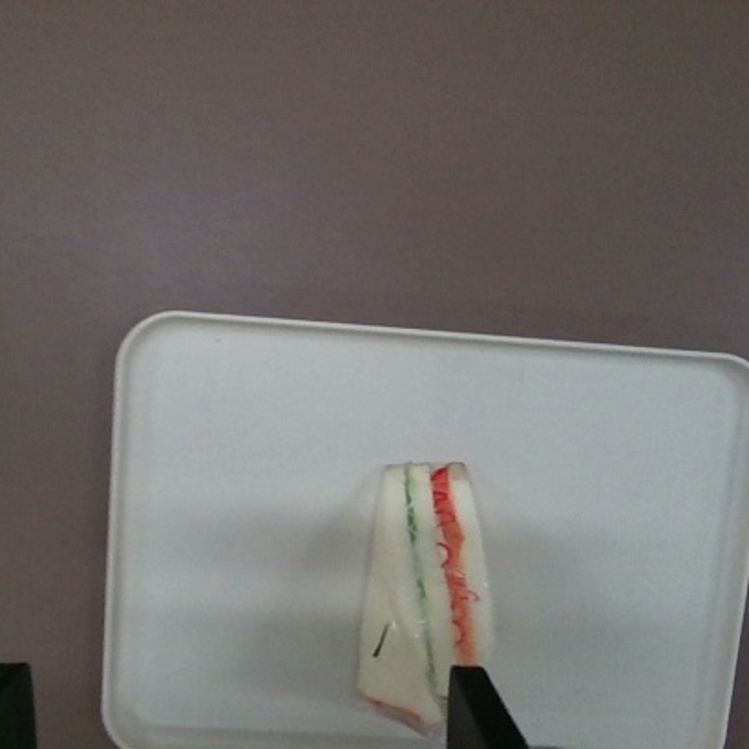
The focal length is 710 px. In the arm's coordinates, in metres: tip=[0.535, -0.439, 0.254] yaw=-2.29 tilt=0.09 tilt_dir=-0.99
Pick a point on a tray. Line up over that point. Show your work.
Tray: at (616, 457)
Where the gripper would land: (265, 503)
Error right in the picture: about 0.207 m
Error up in the picture: about 0.025 m
Picture right, in the arm's axes = (cos(yaw), sin(yaw)) = (cos(-2.29), sin(-2.29)) = (-0.659, -0.752)
Picture up, in the arm's axes = (-sin(yaw), cos(yaw)) = (0.752, -0.659)
Move = error right * picture right + error up * picture up = 0.207 * (-0.659, -0.752) + 0.025 * (0.752, -0.659) = (-0.118, -0.172) m
Goal = tip + move = (0.535, -0.439) + (-0.118, -0.172) = (0.417, -0.611) m
Length of the move = sqrt((-0.118)^2 + (-0.172)^2) = 0.209 m
Lined up already (within 0.02 m)? 0.209 >= 0.02, so no
